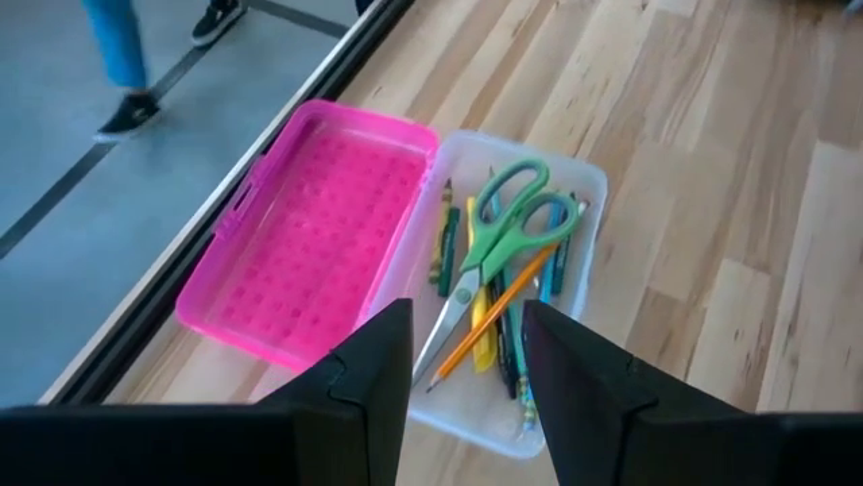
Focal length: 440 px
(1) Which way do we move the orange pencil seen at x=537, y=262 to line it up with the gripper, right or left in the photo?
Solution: Left
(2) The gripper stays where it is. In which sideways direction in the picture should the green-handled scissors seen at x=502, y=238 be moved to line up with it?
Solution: Left
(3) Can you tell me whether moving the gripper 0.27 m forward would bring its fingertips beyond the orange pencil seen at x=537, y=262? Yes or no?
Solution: Yes
